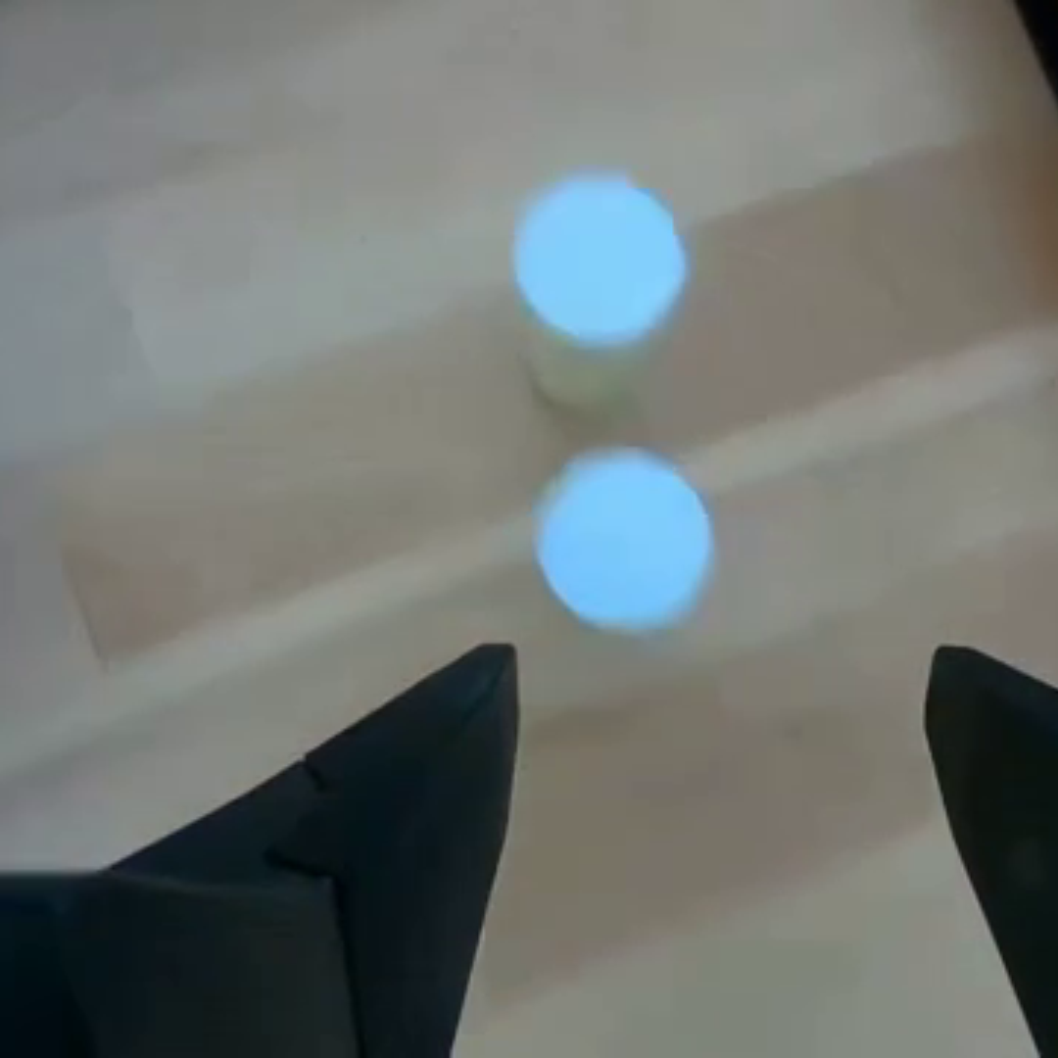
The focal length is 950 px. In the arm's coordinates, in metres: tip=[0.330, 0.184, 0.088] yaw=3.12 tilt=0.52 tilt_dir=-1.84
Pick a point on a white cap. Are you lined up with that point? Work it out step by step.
White cap: at (621, 518)
Going straight down, the gripper lands at: (625, 693)
Error right in the picture ≈ -0.009 m
Error up in the picture ≈ 0.026 m
Picture right, in the arm's axes = (cos(yaw), sin(yaw)) = (cos(3.12), sin(3.12)) = (-1.000, 0.022)
Picture up, in the arm's axes = (-sin(yaw), cos(yaw)) = (-0.022, -1.000)
Move = error right · picture right + error up · picture up = -0.009 · (-1.000, 0.022) + 0.026 · (-0.022, -1.000) = (0.008, -0.026) m
Target = tip + move = (0.330, 0.184) + (0.008, -0.026) = (0.338, 0.158) m
Length of the move = √(0.008² + (-0.026)²) = 0.027 m
Lined up (within 0.02 m)? 0.027 ≥ 0.02, so no
